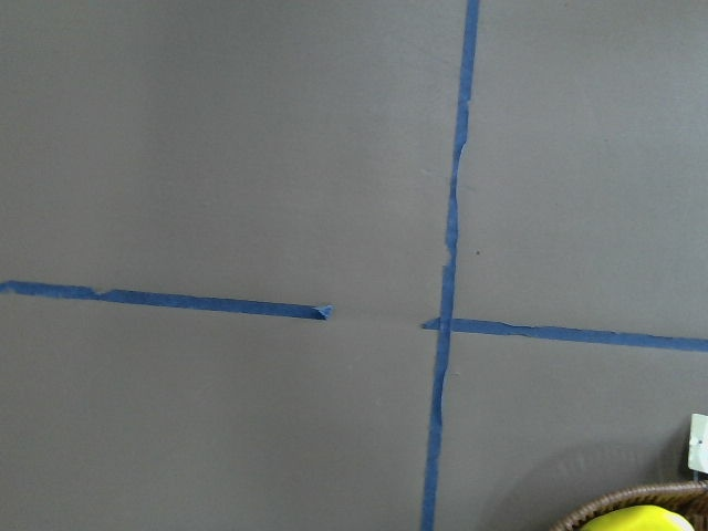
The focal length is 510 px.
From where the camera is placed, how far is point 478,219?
401mm

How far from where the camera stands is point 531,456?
0.390 meters

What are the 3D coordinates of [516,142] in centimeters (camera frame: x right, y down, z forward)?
(12.7, -9.7, 40.6)

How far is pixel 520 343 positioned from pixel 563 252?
0.079 meters

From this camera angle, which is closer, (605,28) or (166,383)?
(166,383)

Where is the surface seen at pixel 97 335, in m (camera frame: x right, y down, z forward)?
(-0.195, 0.055, 0.387)

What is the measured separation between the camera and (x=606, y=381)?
39.5cm

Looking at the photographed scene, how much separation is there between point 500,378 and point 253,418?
19.0cm

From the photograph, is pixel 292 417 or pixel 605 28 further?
pixel 605 28

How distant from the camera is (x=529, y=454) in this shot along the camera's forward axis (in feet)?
1.279

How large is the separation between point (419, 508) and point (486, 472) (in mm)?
57

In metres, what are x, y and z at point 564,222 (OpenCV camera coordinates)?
(0.165, -0.032, 0.403)

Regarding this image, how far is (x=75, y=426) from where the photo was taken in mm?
382

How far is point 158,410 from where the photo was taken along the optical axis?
0.385 metres

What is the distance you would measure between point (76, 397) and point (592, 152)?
0.442 meters

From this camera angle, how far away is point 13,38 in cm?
40.1

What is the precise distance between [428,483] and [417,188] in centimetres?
22.6

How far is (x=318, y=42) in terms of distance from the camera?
1.336ft

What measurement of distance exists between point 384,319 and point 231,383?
12.6 cm

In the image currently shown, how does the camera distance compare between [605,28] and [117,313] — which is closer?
[117,313]

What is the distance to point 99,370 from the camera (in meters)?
0.386
